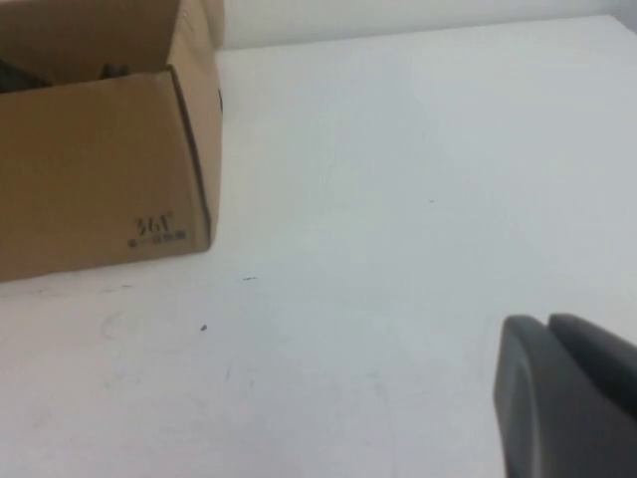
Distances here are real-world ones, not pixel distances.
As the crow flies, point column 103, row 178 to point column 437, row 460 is 9.7 in.
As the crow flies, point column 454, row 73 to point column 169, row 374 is 18.0 in.
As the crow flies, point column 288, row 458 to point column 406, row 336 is 3.8 in.
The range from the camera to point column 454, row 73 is 24.9 in.
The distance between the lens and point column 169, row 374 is 12.8 in.
